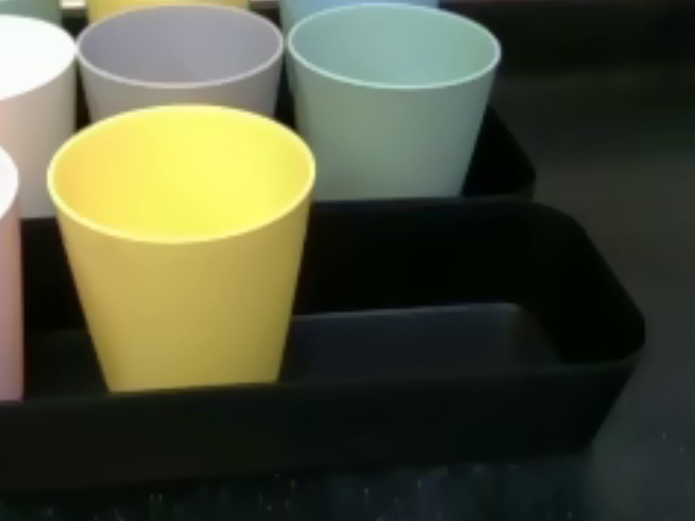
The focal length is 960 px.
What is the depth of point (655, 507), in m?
0.28
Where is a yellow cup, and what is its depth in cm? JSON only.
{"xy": [181, 181], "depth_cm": 30.2}
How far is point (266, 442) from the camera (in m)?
0.28
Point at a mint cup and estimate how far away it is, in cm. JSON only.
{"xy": [390, 60], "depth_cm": 38.6}
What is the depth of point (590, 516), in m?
0.28
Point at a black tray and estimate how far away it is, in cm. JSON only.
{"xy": [466, 337], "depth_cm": 33.8}
